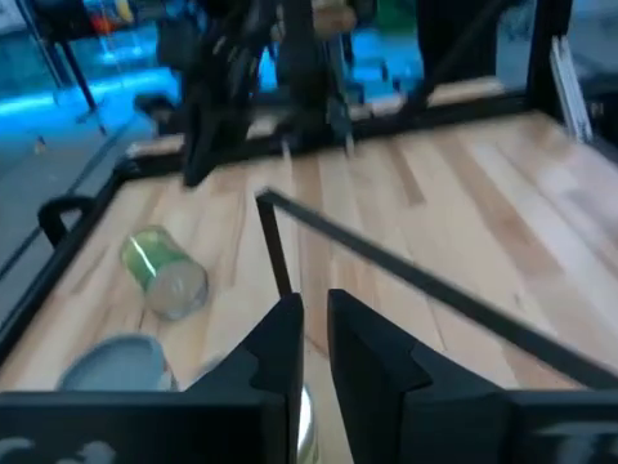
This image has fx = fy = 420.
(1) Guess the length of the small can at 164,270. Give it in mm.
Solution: 111 millimetres.
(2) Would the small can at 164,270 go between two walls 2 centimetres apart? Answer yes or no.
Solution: No.
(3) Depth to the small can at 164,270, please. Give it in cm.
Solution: 43 centimetres.
